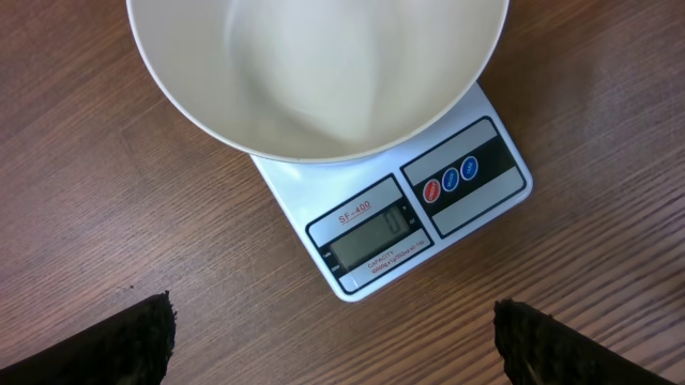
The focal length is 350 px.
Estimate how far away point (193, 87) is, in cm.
16.8
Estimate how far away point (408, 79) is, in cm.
20.7
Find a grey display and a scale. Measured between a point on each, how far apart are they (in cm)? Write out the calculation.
Grey display: pixel (386, 228), depth: about 22.9 cm
Scale: pixel (379, 209), depth: about 22.8 cm
Difference in the image plane: about 1.4 cm
Depth difference = 22.9 - 22.8 = 0.1 cm
Distance = sqrt(difference in the image plane^2 + depth difference^2) = sqrt(1.4^2 + 0.1^2) = 1.4 cm
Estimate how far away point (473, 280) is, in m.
0.246
